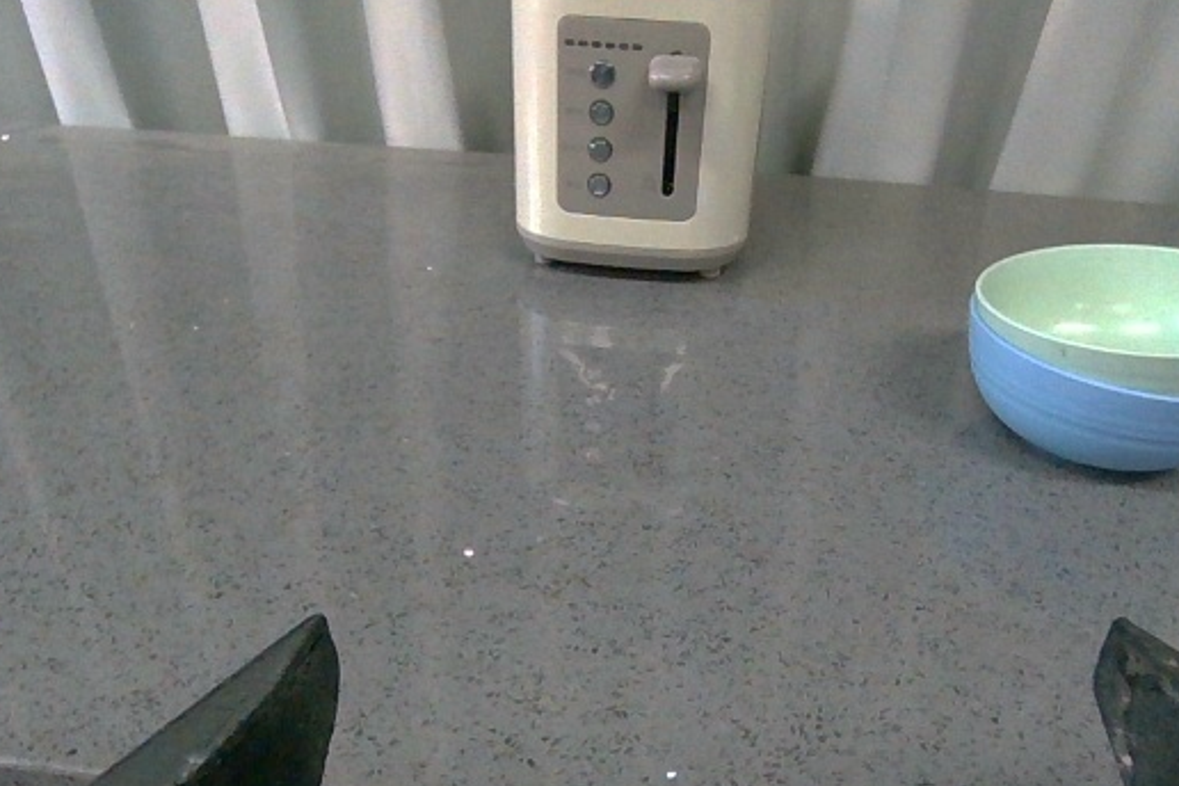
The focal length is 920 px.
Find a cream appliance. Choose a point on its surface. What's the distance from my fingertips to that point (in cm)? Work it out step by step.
Where the fingertips would meet: pixel (702, 651), depth ≈ 10.2 cm
Cream appliance: pixel (640, 33), depth ≈ 49.1 cm
Ahead = object depth - fingertip depth = 49.1 - 10.2 = 38.9 cm
Right of the fingertips ≈ 0.1 cm
Down from the fingertips ≈ -25.2 cm
Distance = √(ahead² + right² + down²) = √(38.9² + 0.1² + (-25.2)²) = 46.3 cm
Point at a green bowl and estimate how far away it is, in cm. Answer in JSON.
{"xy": [1168, 321], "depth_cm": 43.9}
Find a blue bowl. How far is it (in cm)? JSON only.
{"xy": [1097, 423], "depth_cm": 36.8}
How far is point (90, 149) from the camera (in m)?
0.804
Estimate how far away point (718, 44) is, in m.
0.492
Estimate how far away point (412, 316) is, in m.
0.525
